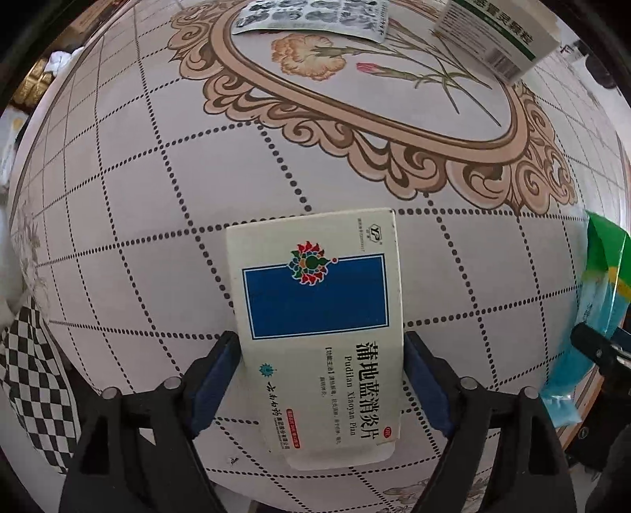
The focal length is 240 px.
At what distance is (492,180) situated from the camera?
4.27 inches

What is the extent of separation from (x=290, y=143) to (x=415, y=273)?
89mm

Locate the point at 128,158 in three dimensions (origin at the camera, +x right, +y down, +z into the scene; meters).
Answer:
(-0.122, -0.070, 0.110)

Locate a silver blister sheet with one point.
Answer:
(311, 17)

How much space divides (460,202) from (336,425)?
0.13 metres

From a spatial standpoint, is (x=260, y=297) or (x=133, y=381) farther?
(x=133, y=381)

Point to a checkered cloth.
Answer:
(31,379)

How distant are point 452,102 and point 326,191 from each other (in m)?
0.10

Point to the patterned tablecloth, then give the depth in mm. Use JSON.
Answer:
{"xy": [157, 205], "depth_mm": 111}

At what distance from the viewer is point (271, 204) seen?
11.1cm

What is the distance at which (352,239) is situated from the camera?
9.3 cm

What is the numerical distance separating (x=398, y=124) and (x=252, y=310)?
117 mm

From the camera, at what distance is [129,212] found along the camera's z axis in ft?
0.37

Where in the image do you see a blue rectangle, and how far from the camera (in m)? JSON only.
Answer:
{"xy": [319, 315], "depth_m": 0.095}

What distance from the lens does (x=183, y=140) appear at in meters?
0.11

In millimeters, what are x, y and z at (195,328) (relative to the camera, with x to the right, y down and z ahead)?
(-64, 32, 114)

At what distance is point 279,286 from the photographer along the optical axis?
0.306 feet

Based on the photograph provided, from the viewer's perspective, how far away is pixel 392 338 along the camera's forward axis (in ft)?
0.32

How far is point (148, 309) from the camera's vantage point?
11.4 centimetres
